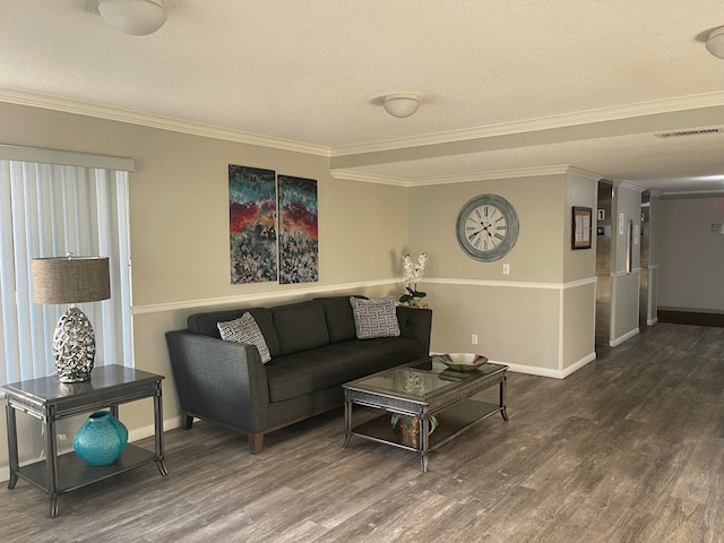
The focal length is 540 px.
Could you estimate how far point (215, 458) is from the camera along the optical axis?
363 centimetres

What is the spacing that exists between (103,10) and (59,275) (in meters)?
1.57

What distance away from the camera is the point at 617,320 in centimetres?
726

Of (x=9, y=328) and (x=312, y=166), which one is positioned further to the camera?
(x=312, y=166)

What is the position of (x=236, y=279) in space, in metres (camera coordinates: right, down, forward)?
(-1.06, 0.07, 4.59)

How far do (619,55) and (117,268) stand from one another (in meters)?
3.36

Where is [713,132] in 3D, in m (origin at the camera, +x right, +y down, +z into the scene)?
(2.36, -0.93, 3.62)

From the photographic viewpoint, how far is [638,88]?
3.21 metres

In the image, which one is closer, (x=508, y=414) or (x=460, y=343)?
(x=508, y=414)

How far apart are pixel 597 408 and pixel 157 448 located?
138 inches

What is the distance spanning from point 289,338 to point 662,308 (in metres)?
8.90

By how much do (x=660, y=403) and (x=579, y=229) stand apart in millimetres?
1971

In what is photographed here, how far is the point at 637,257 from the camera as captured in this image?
8125 mm

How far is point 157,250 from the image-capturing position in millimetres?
4027

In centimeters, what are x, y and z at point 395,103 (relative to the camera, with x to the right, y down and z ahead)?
(21, -105, 337)

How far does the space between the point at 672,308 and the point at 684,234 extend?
1443 mm

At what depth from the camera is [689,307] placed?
10.4m

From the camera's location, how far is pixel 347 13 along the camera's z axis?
84.8 inches

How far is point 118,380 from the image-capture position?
320 cm

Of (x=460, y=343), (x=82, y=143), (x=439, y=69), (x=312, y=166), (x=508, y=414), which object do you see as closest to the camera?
(x=439, y=69)

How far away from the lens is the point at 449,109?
371 centimetres

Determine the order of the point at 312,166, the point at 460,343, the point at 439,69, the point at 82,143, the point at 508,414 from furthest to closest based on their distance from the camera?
the point at 460,343
the point at 312,166
the point at 508,414
the point at 82,143
the point at 439,69

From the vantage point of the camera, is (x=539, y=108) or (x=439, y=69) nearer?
(x=439, y=69)
